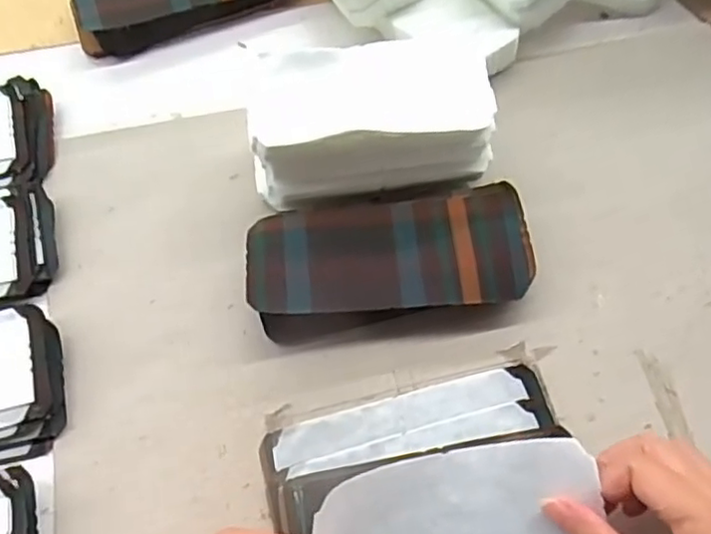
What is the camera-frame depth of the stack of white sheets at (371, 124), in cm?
42.5
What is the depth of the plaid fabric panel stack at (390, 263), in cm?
40.6
